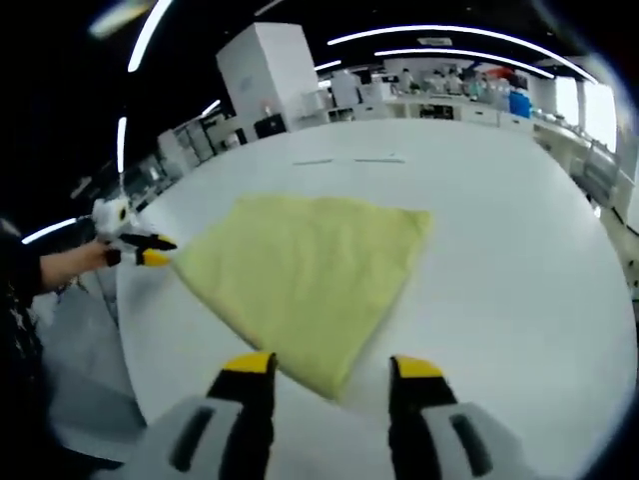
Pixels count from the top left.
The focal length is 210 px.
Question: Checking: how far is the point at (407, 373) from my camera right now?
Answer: That's 8.2 centimeters.

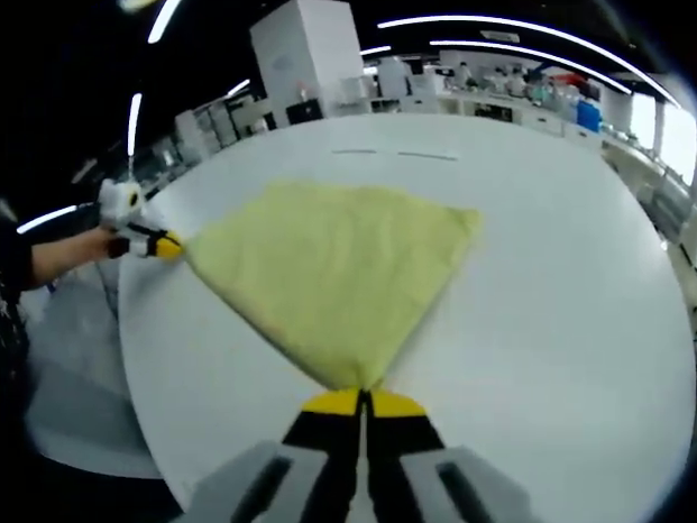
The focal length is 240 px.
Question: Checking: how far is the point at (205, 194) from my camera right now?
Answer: That's 56.3 centimeters.

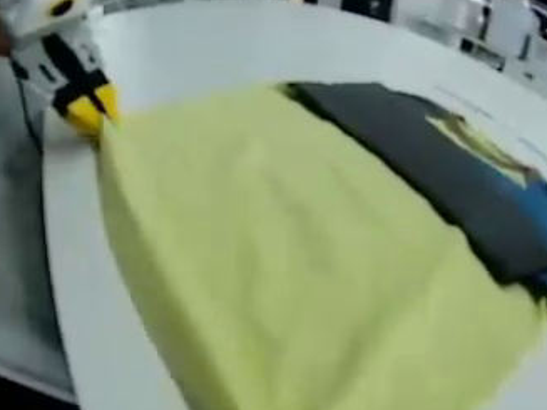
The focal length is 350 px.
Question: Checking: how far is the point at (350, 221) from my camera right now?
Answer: That's 22.1 centimeters.

